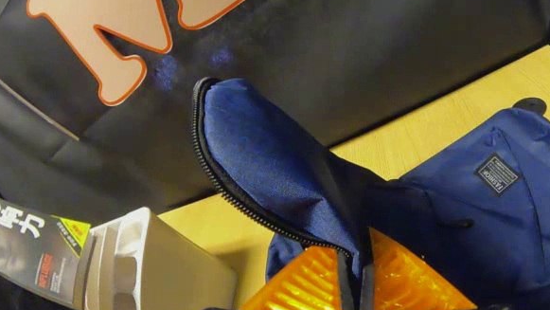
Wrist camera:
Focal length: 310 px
Prompt: Would the point at x=462, y=168 be farther from the viewpoint than the point at x=393, y=39?
[1] No
[2] Yes
Response: 1

Prompt: Would the point at x=257, y=12 be farther from the viewpoint than the point at x=512, y=117?
[1] No
[2] Yes
Response: 2

Prompt: What depth would a depth sensor at the camera report for the point at x=343, y=27?
[1] 38.7 centimeters
[2] 21.7 centimeters
Response: 1

Prompt: Estimate how far from the lens the point at x=542, y=86 is.
[1] 51.4 centimeters
[2] 85.5 centimeters
[3] 18.6 centimeters
[4] 30.9 centimeters
Response: 4

Prompt: How distant is the point at x=542, y=86 from the point at x=343, y=27?
[1] 32.9 centimeters
[2] 18.1 centimeters
Response: 1

Prompt: depth from camera for the point at x=542, y=110
[1] 13.7 centimeters
[2] 28.5 centimeters
Response: 2

Prompt: In the actual world, the point at x=393, y=39 is how far from the point at x=462, y=168?
[1] 51.8 centimeters
[2] 11.0 centimeters
[3] 5.1 centimeters
[4] 23.9 centimeters
Response: 4

